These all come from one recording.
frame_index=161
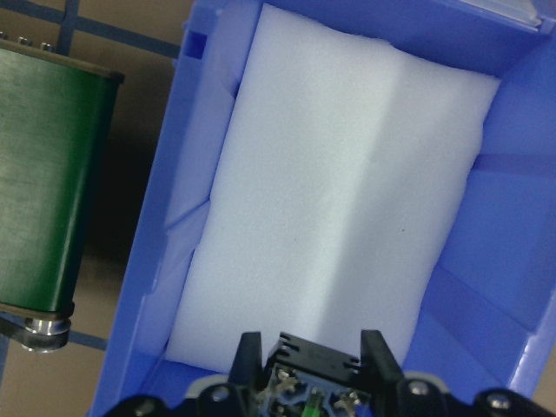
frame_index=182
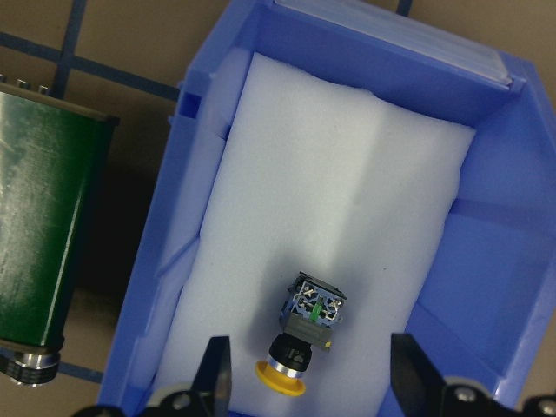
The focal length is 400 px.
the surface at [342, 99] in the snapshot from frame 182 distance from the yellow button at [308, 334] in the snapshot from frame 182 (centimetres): 16.8
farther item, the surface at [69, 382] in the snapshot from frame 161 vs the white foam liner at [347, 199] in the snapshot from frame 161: surface at [69, 382] in the snapshot from frame 161
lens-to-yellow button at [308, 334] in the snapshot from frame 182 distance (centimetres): 27.4
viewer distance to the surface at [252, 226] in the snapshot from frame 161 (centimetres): 29.0
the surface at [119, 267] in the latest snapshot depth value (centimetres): 32.6
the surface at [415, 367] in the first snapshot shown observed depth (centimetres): 28.9
